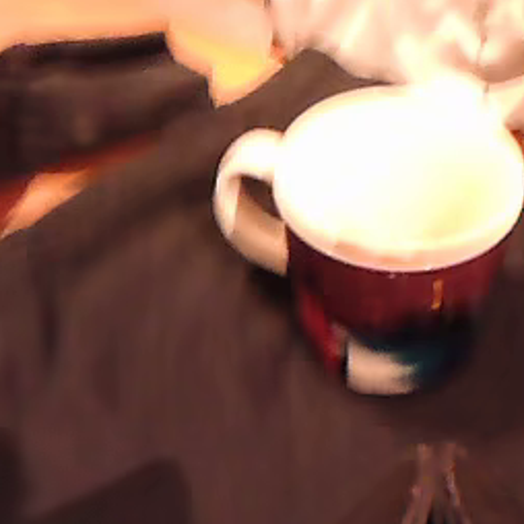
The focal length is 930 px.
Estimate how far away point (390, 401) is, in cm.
33.3
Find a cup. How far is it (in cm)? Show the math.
Position in the image: (397, 180)
Edges: (295, 292), (505, 127)
Size in pixels = sqrt((505 - 295)^2 + (292 - 127)^2) = 267 px
Physical size ≈ 9.2 cm
Distance from the camera = focal length * physical size / size in pixels = 930 * 9.2 / 267 = 32.0 cm
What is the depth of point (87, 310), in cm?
35.2
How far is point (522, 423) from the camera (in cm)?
32.8
